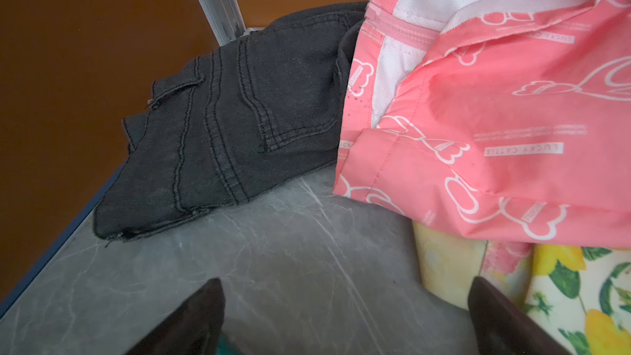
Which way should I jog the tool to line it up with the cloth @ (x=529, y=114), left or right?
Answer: right
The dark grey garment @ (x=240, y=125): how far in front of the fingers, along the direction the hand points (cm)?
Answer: 11.8 centimeters
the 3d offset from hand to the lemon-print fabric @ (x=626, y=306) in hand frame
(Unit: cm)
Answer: right 12.8 centimeters, down 2.4 centimeters, forward 1.0 centimeters
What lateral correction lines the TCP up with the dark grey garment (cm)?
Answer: left 8.0 centimeters
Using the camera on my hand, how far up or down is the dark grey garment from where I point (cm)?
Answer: up 1.7 centimeters
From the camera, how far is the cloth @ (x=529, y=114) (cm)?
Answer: 14.5 centimeters
